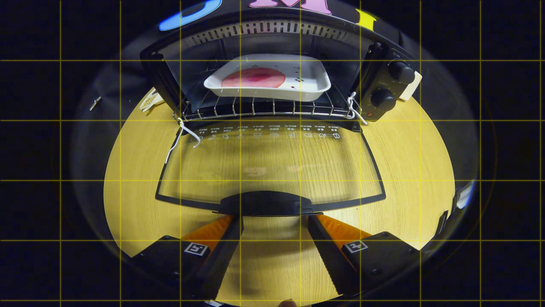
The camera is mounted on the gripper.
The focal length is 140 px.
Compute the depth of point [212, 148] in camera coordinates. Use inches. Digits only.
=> 7.4
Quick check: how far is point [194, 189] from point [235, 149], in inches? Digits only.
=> 3.4
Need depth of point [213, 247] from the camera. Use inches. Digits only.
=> 2.9
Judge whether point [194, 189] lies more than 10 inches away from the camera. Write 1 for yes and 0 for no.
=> 0
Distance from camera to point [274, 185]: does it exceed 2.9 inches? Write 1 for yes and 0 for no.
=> 1
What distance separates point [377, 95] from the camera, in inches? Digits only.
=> 5.4
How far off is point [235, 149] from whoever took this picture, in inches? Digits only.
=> 7.5
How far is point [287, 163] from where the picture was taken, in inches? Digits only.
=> 7.3
